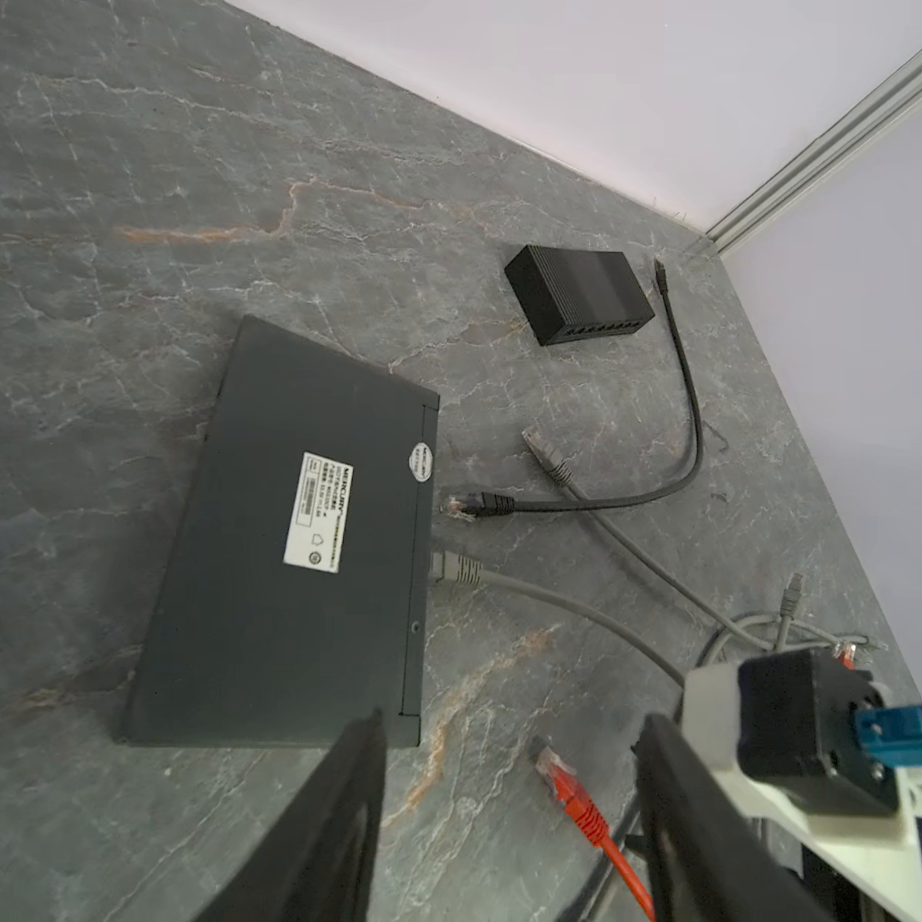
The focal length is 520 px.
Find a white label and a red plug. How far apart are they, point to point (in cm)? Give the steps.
White label: pixel (320, 501), depth: about 21.8 cm
Red plug: pixel (572, 795), depth: about 24.8 cm
Offset in the image plane: about 17.3 cm
Depth offset = 24.8 - 21.8 = 3.0 cm
Distance = sqrt(offset in the image plane^2 + depth offset^2) = sqrt(17.3^2 + 3.0^2) = 17.6 cm
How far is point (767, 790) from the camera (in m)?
0.136
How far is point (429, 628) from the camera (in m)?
0.253
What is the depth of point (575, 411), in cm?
39.1
